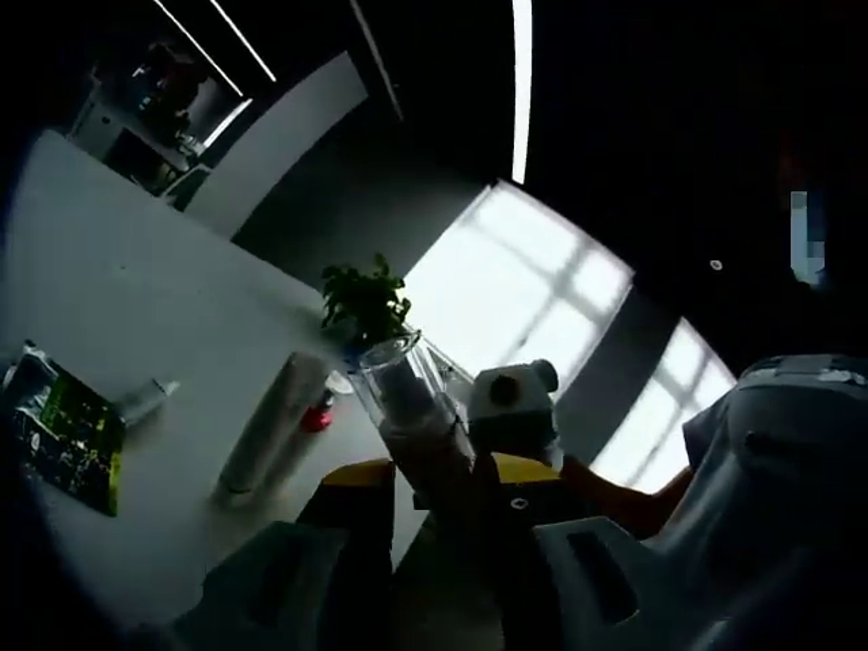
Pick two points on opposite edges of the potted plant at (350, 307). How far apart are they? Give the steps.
Physical span ≈ 28.2 cm
Opposite edges: (325, 316), (397, 292)
Span in the image = √((397 − 325)² + (316 − 292)²) = 76 px
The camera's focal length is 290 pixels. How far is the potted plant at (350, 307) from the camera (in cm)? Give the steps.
Depth = focal length × physical span ÷ span in the image = 290 × 28.2 ÷ 76 = 107.6 cm
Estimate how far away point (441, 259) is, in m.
2.674
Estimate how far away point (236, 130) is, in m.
1.701
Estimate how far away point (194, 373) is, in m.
0.282
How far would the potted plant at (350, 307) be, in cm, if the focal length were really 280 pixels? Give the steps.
Depth = focal length × physical span ÷ span in the image = 280 × 28.2 ÷ 76 = 103.9 cm
